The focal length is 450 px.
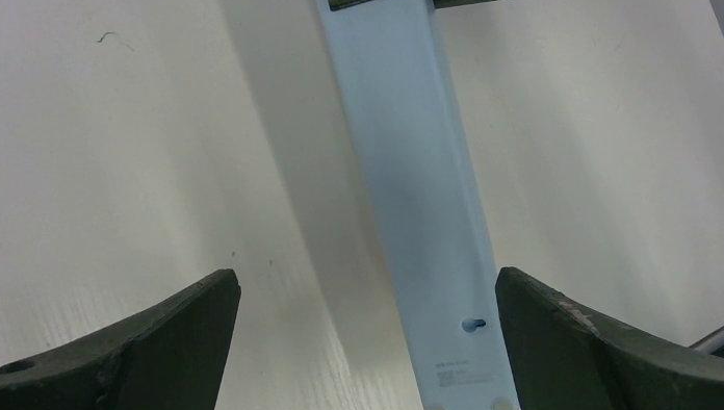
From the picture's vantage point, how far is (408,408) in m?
0.257

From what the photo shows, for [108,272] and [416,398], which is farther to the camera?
[416,398]

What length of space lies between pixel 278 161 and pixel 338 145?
3.9cm

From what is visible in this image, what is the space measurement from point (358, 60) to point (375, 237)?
0.124 metres

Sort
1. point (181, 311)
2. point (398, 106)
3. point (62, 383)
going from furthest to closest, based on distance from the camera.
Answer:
point (398, 106)
point (181, 311)
point (62, 383)

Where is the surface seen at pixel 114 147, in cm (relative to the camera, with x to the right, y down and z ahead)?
(-12.9, -3.0, 23.9)

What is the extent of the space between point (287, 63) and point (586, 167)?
22.7cm

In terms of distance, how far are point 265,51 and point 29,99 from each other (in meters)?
0.124

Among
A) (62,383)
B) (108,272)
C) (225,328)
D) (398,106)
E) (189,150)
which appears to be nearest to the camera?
(62,383)

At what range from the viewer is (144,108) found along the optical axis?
24.7 cm

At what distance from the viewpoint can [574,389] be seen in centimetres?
9.1

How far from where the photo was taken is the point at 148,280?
230 mm

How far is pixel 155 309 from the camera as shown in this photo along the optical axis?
0.108 meters

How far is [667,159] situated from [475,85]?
18.1 centimetres

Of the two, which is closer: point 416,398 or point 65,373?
point 65,373

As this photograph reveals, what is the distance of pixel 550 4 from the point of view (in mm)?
353

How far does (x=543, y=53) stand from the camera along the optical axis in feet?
1.119

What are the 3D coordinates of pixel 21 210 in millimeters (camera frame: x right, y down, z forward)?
(-165, 3, 220)

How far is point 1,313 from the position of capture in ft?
0.687

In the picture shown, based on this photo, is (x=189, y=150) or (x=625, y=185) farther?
(x=625, y=185)

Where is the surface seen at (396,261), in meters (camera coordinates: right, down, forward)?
(0.014, 0.023, 0.181)

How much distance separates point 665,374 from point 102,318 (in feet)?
0.772

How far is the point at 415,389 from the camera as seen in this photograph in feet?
0.854
